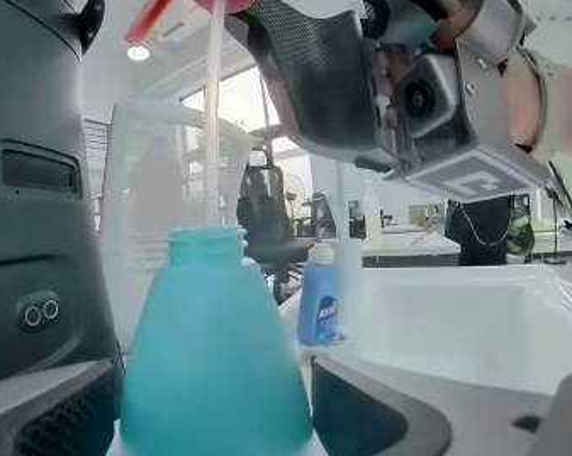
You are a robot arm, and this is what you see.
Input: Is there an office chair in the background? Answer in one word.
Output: Yes
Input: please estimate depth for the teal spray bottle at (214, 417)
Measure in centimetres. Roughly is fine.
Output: 6 centimetres.
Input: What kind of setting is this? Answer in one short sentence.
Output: It is a bright indoor room that looks like an office or lab.
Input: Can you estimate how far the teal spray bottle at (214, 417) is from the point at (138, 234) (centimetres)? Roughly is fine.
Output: 54 centimetres.
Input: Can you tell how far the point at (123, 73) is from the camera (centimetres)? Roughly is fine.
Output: 468 centimetres.
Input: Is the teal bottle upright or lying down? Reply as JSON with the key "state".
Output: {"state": "upright"}
